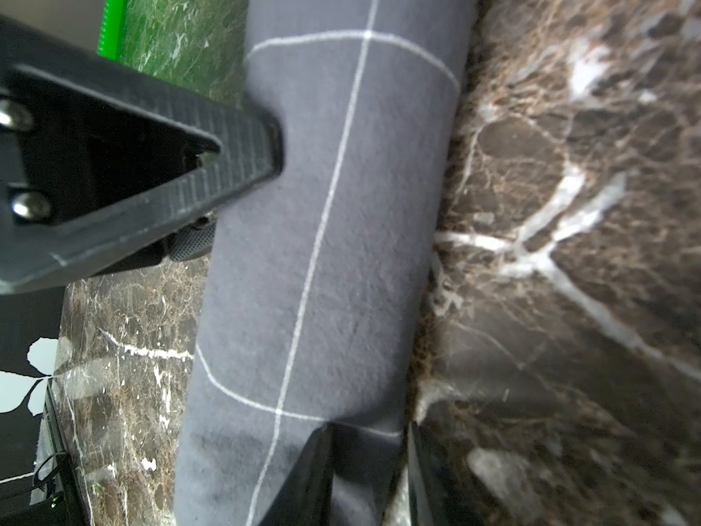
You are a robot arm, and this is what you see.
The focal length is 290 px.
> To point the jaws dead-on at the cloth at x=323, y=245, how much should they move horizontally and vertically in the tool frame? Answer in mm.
13 millimetres left / 57 millimetres up
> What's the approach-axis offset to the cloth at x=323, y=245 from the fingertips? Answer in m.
0.012 metres
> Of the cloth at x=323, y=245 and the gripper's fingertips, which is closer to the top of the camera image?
the cloth at x=323, y=245
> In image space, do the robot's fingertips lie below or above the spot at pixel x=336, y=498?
above
